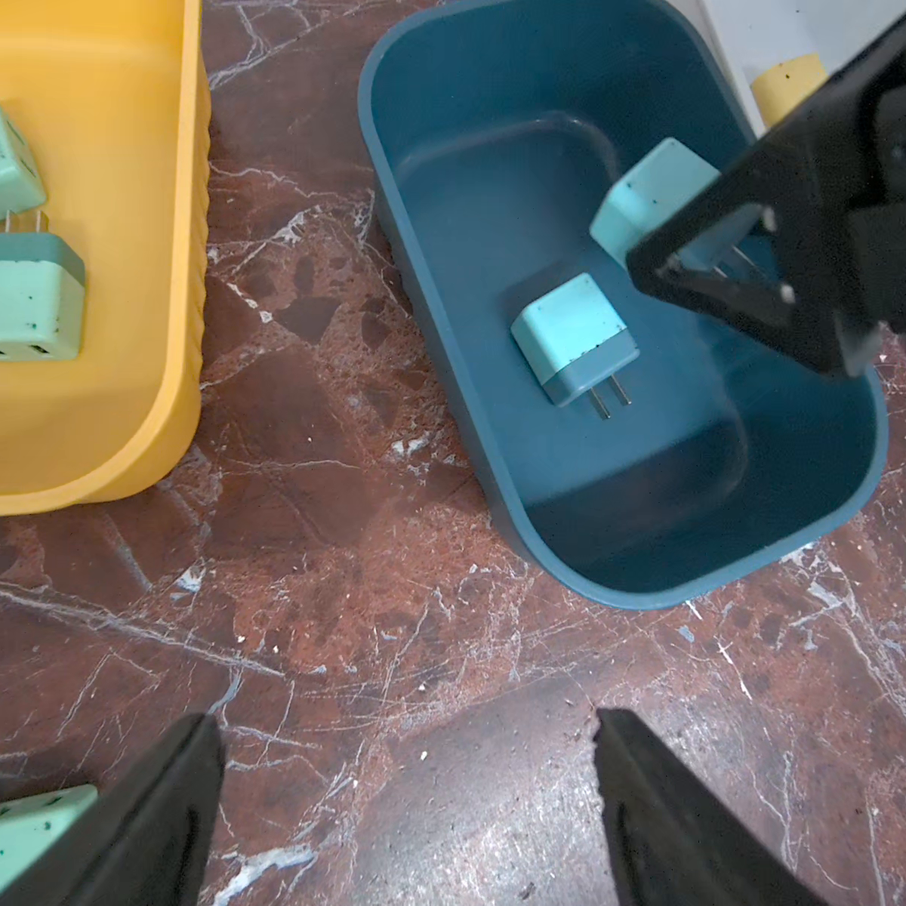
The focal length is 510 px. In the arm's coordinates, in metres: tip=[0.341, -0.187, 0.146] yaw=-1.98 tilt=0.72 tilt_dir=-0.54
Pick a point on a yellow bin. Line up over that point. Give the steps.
Yellow bin: pixel (185, 234)
Where the gripper would land: (370, 650)
Gap right in the picture ≈ -0.072 m
Gap up in the picture ≈ 0.142 m
Picture right, in the arm's axes = (cos(yaw), sin(yaw)) = (cos(-1.98), sin(-1.98)) = (-0.398, -0.917)
Picture up, in the arm's axes = (-sin(yaw), cos(yaw)) = (0.917, -0.398)
Move = gap right × picture right + gap up × picture up = -0.072 × (-0.398, -0.917) + 0.142 × (0.917, -0.398) = (0.159, 0.010) m
Goal = tip + move = (0.341, -0.187) + (0.159, 0.010) = (0.500, -0.177) m
Length of the move = √(0.159² + 0.010²) = 0.159 m
Lined up already (within 0.02 m)? 0.159 ≥ 0.02, so no
